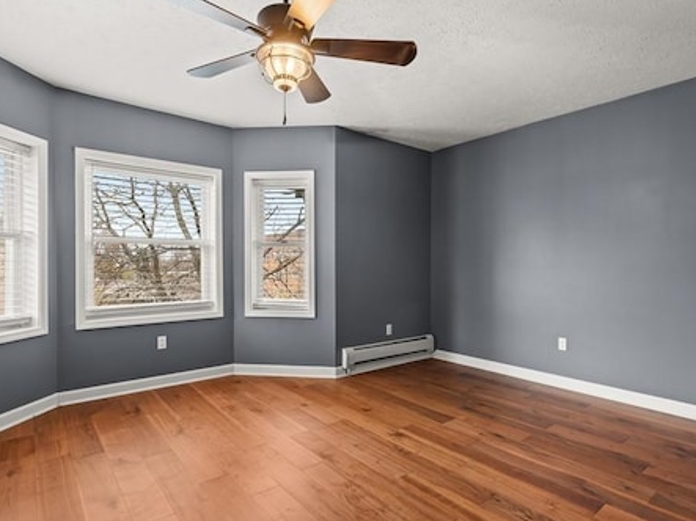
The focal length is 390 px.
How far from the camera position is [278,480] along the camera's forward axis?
6.83 feet

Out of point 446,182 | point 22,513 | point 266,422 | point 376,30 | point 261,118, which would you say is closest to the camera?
point 22,513

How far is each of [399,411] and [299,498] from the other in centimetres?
132

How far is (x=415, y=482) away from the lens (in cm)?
207

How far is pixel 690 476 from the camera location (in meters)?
2.15

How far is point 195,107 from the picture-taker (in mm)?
3542

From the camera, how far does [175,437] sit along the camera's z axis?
2.61 metres

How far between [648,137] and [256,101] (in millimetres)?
3247

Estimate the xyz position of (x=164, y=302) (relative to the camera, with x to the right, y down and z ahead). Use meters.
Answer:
(-1.76, 0.40, 3.75)

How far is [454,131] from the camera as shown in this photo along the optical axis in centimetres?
419

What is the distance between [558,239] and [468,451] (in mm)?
2311

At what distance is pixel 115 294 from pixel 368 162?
2.82 m

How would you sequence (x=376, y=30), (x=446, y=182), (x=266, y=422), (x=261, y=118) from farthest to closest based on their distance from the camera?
(x=446, y=182) > (x=261, y=118) > (x=266, y=422) > (x=376, y=30)

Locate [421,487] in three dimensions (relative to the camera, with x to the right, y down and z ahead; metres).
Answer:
(0.38, 1.18, 2.03)

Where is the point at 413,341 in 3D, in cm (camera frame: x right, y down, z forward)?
(78, 96, 462)

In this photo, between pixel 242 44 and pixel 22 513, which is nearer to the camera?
pixel 22 513

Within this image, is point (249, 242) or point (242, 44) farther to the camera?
point (249, 242)

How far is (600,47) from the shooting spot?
2.58m

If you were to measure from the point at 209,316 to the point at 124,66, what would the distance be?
224 cm

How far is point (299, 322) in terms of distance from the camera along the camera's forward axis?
406cm

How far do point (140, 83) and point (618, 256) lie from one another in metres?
4.17

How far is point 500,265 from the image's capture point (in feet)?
14.0

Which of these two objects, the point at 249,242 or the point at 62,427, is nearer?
the point at 62,427
